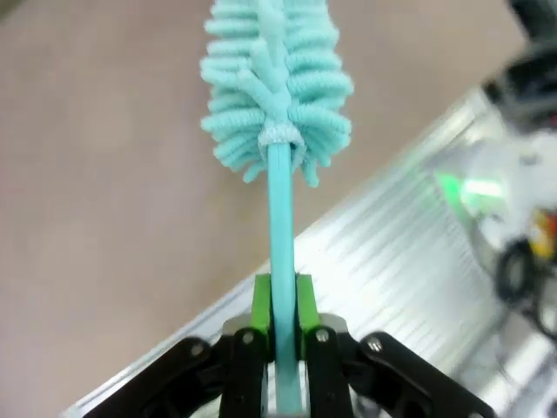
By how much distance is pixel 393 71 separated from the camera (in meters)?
0.334

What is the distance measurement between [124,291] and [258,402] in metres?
0.261

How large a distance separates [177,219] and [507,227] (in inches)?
22.14

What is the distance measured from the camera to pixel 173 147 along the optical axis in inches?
11.43

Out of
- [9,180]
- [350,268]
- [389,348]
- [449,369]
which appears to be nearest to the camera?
[389,348]

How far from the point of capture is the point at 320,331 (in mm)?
105

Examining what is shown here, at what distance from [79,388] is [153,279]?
179mm

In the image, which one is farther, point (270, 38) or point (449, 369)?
point (449, 369)

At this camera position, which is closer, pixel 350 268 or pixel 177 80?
pixel 177 80

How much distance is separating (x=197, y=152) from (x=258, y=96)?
0.191m

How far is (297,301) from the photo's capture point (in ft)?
0.411

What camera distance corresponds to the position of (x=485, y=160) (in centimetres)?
47.0

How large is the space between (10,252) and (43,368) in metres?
0.143

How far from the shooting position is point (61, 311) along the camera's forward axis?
0.894 feet

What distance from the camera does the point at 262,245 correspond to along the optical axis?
1.027ft

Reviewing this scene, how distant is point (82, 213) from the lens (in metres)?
0.274

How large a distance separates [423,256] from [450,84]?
30.3 cm

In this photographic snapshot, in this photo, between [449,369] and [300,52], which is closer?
[300,52]

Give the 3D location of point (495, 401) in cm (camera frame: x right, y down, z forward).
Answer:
(45.8, 39.5, 46.7)

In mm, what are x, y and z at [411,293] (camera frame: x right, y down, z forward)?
(238, 143, 523)

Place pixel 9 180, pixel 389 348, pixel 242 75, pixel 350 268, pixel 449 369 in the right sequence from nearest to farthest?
pixel 389 348, pixel 242 75, pixel 9 180, pixel 350 268, pixel 449 369

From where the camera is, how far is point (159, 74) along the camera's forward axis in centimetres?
28.1

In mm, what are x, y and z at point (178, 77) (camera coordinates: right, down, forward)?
(-100, -136, 286)
